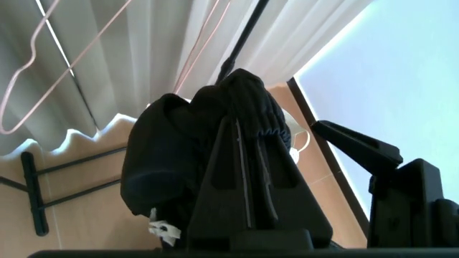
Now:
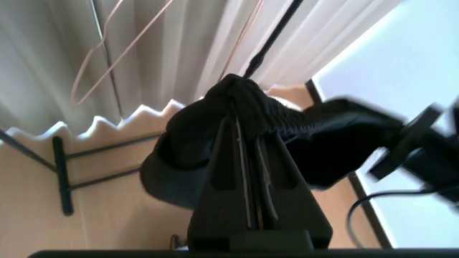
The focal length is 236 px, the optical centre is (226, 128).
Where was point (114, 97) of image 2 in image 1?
[85, 108]
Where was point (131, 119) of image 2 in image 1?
[108, 129]
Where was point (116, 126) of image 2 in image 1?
[92, 137]
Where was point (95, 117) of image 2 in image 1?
[68, 130]
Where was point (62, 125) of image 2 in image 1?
[32, 141]
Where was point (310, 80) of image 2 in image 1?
[291, 79]
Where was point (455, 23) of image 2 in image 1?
[425, 17]
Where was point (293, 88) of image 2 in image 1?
[276, 87]
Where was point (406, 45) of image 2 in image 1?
[381, 40]
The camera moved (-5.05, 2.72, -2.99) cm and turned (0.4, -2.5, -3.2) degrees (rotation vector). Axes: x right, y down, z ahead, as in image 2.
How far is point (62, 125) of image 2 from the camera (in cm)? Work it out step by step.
Same point in image 1: (32, 141)
Lens distortion: small
Corrected for the turn = (32, 141) rotated by (-0.4, 2.5, 3.2) degrees = (48, 132)
Disparity in x = 48 − 62 = -14 px
Pixels from centre = 48 − 226 = -178 px
Depth = (focal length × move right − pixels from centre × move ahead) / disparity = (236 × (-5.05) − (-178) × (-2.99)) / (-14) = (-1191.8 − 532.22) / (-14) = -1724.02 / (-14) = 123.1 cm
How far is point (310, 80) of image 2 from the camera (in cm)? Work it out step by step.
Same point in image 1: (291, 79)
Lens distortion: small
Corrected for the turn = (291, 79) rotated by (-0.4, 2.5, 3.2) degrees = (305, 84)
Disparity in x = 305 − 310 = -5 px, too small to triangulate
Estimated depth ≈ 183.2 cm
